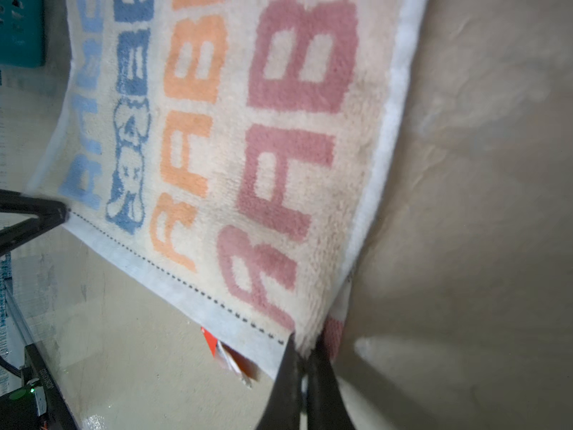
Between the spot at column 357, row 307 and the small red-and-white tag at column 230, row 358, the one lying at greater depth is the small red-and-white tag at column 230, row 358.
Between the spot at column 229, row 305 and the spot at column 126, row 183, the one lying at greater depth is the spot at column 126, row 183.
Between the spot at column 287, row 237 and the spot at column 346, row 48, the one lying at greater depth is the spot at column 287, row 237.
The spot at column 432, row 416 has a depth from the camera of 3.0 in.
